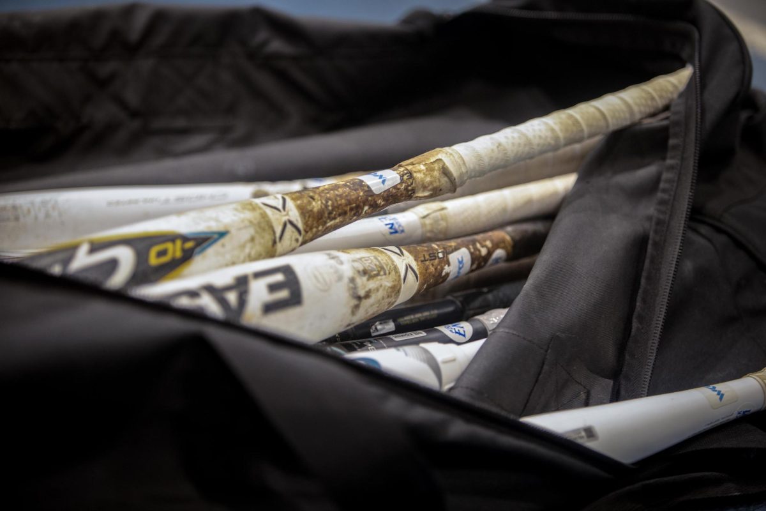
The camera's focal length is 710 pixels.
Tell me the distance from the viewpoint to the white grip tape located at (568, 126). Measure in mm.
From where the picture was taken, the white grip tape located at (568, 126) is about 688 mm away.
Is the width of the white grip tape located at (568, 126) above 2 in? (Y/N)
N
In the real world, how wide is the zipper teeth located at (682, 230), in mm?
From the image, the width of the zipper teeth located at (682, 230) is estimated at 8 mm.
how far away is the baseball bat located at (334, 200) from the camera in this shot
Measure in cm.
The z-distance from the camera to the baseball bat located at (334, 200) is 54.9 cm.
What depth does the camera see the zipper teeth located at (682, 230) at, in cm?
From the lens, the zipper teeth located at (682, 230) is about 62.9 cm away.
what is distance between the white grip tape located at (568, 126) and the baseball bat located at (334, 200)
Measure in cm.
The white grip tape located at (568, 126) and the baseball bat located at (334, 200) are 27.2 cm apart.
